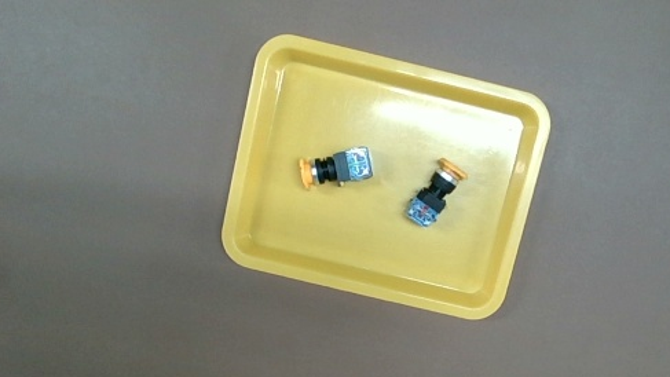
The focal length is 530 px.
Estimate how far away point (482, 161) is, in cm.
61.8
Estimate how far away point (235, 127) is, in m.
0.616
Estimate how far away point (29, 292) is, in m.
0.645
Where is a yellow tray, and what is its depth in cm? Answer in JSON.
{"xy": [323, 99], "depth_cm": 61.1}
